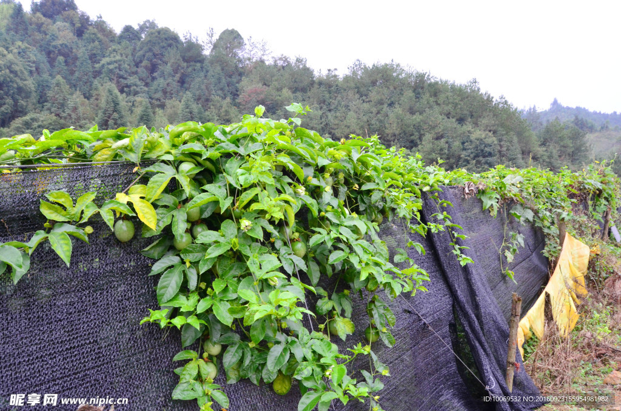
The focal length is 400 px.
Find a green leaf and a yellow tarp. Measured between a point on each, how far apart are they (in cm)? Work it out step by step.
Green leaf: at (170, 284), depth ~ 125.9 cm
Yellow tarp: at (560, 292), depth ~ 313.6 cm
Offset across the image ~ 246.3 cm
Depth offset = 313.6 - 125.9 = 187.7 cm
Distance = sqrt(offset across the image**2 + depth offset**2) = sqrt(246.3**2 + 187.7**2) = 309.7 cm
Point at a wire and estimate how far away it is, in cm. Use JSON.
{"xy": [449, 348], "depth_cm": 215.2}
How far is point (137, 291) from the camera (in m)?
1.29
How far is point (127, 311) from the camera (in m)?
1.27
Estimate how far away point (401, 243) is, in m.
2.04
